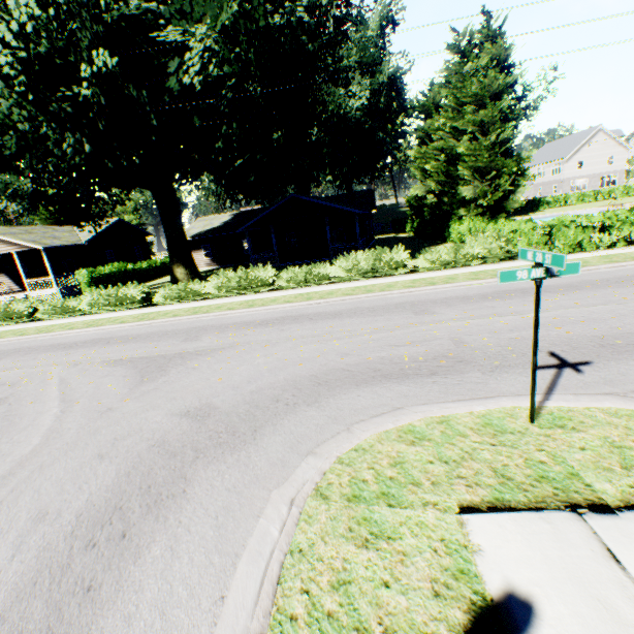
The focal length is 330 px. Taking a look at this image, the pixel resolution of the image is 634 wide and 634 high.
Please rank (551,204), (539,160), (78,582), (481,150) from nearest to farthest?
(78,582)
(481,150)
(551,204)
(539,160)

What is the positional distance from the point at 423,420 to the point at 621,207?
47.2 meters

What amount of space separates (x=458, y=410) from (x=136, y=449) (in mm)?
5466

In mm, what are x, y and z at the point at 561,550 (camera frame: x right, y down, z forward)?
(2259, 2168, 3072)

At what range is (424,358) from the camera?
7561mm

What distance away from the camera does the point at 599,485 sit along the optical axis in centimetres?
368

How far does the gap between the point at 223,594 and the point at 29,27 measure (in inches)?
707

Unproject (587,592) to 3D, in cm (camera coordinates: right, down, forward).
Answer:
(222, 227, 274)

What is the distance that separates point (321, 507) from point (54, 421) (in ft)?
21.5

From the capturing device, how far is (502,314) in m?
9.63

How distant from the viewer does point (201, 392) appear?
7404mm

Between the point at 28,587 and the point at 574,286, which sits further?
the point at 574,286

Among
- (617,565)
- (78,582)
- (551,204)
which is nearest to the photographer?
(617,565)

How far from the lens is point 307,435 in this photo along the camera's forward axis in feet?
17.7

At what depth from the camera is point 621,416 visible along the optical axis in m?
4.70

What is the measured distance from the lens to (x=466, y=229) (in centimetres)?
2416

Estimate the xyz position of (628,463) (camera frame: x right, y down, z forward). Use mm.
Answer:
(3660, 1722, 3922)

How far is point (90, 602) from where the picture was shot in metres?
3.28

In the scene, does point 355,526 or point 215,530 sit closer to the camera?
point 355,526

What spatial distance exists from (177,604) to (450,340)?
737 cm

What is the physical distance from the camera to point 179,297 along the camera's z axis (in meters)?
18.2

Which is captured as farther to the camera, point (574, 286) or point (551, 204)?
point (551, 204)

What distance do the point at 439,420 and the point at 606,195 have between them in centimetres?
6800
